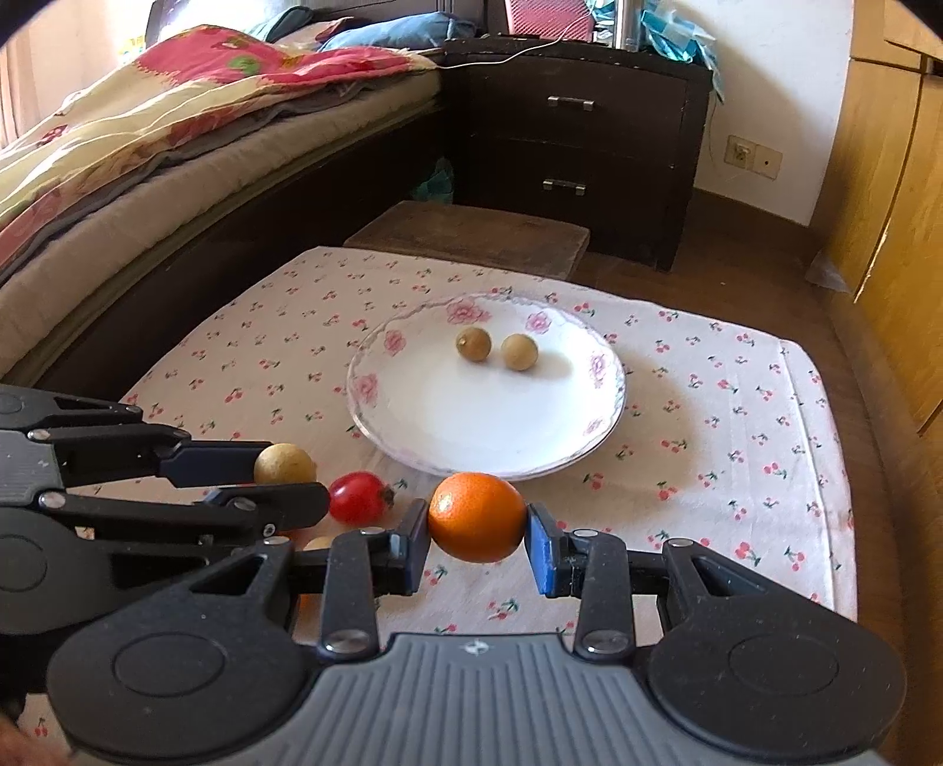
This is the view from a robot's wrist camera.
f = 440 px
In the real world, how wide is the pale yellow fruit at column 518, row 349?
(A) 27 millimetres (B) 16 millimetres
A
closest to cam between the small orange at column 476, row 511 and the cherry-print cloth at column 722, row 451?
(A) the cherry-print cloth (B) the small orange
B
